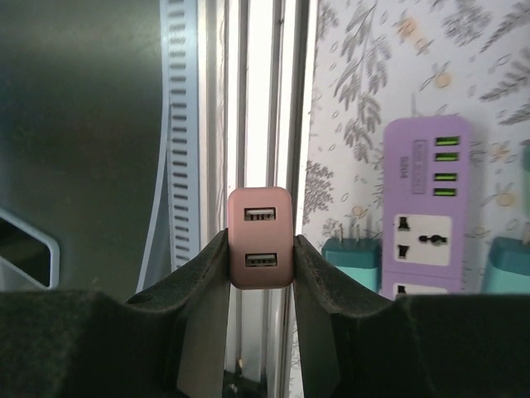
Query: If a point cloud filter discards everything nearer than a cutoff distance, which of the purple socket strip or the pink plug could survive while the other is cut?
Result: The purple socket strip.
Query: To push the purple socket strip out of the shot without it ever being centred, should the camera turn left or right?
Result: Left.
Query: Starting at the purple socket strip in the picture, which direction, right or left, leads horizontally to the pink plug?
Result: Left.
